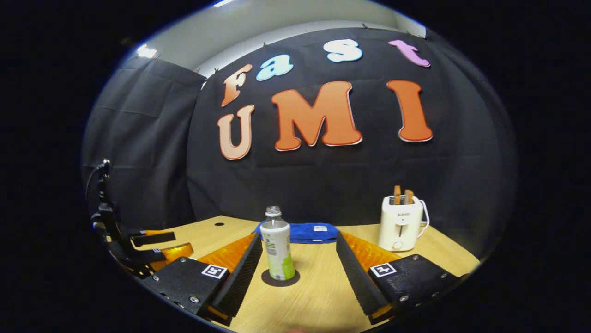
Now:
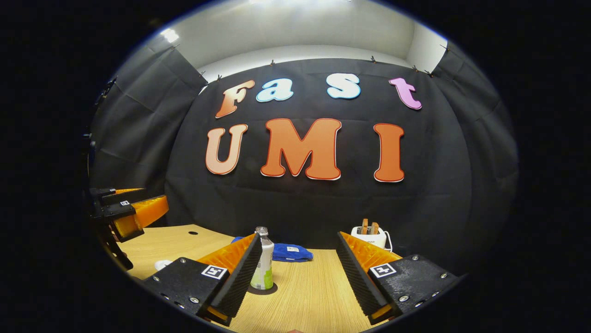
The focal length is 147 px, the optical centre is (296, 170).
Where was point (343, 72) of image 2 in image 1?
[339, 39]
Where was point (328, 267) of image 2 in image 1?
hidden
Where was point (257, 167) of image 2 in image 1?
[271, 144]
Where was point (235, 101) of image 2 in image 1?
[237, 86]
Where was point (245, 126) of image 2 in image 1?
[252, 107]
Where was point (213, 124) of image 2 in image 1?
[221, 113]
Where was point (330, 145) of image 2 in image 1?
[344, 107]
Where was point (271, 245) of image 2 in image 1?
[286, 227]
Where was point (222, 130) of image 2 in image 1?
[230, 116]
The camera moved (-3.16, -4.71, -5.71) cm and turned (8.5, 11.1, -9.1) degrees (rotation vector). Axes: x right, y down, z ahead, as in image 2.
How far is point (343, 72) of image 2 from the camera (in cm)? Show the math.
Match in image 1: (339, 39)
Lens distortion: too large to triangulate
Depth ~ 74.4 cm
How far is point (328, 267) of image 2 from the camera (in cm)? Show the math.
Match in image 1: hidden, so can't triangulate
Depth ~ 40.6 cm
